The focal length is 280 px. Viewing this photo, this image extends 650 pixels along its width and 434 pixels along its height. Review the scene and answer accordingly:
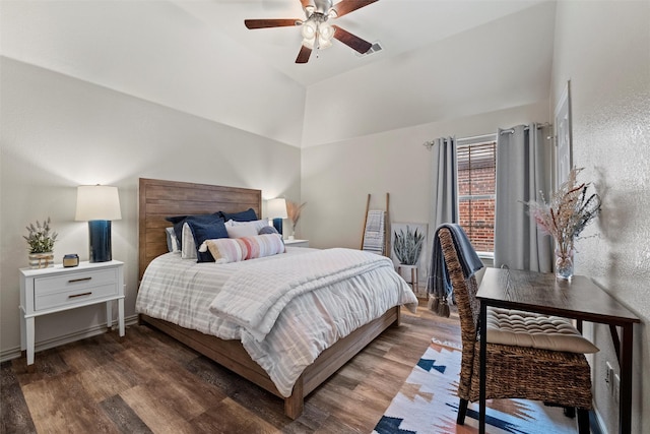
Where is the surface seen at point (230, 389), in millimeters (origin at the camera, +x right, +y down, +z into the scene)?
(-647, 1176, 1885)

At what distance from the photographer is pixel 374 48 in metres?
3.39

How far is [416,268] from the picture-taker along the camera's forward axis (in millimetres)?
4109

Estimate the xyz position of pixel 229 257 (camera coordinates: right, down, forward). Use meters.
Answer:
(-0.91, 0.38, 2.61)

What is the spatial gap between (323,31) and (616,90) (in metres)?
2.02

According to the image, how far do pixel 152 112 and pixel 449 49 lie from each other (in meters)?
3.61

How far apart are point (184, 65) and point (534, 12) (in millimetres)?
3769

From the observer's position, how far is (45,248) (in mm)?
2402

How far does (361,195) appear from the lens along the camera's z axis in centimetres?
475

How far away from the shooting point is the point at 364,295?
2.26 meters

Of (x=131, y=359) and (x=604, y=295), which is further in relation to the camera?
(x=131, y=359)

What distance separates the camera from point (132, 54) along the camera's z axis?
9.21ft

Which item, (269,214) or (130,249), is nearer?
(130,249)

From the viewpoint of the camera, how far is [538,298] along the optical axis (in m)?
1.26

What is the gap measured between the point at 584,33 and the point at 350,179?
10.9 ft

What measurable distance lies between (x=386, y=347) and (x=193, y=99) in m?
3.61

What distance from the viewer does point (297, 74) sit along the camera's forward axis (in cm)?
412

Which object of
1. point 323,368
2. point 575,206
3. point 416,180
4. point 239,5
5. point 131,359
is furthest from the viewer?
point 416,180

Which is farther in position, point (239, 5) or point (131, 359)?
point (239, 5)

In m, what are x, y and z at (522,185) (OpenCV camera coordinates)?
(2.38, -0.38, 3.34)

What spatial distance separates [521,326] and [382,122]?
356cm

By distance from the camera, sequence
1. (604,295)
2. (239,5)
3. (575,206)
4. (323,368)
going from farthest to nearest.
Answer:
(239,5) > (323,368) > (575,206) > (604,295)

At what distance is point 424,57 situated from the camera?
11.5 feet
